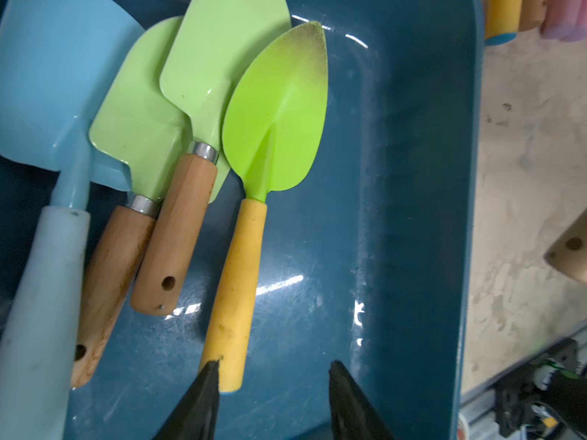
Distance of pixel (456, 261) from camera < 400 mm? yep
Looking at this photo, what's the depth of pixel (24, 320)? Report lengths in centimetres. Approximately 8.6 cm.
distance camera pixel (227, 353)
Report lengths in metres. Estimated at 0.136 m.
